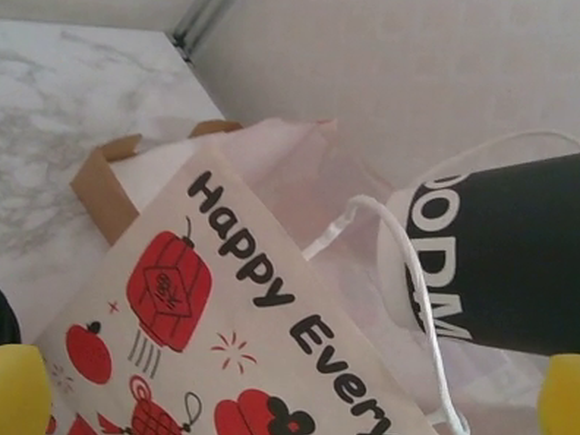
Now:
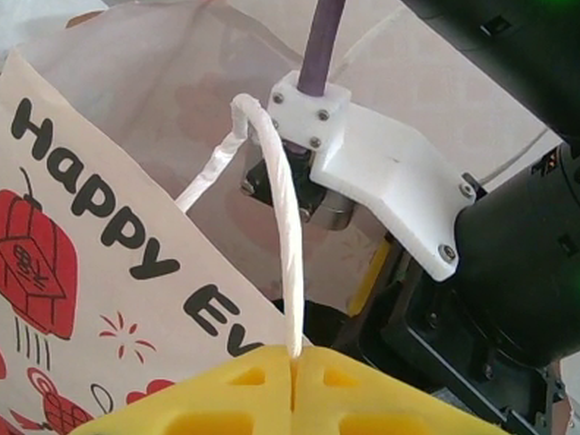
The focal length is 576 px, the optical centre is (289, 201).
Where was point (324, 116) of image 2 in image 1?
moved
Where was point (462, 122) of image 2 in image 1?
hidden
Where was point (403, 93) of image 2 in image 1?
hidden
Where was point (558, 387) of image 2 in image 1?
moved
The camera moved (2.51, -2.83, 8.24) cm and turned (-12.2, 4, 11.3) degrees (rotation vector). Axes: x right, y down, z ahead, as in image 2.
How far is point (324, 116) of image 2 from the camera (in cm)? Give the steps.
Same point in image 1: it moved, so can't triangulate
Depth ≈ 16.8 cm
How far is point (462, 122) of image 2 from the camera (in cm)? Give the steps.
Same point in image 1: hidden, so can't triangulate
Depth ≈ 58.9 cm
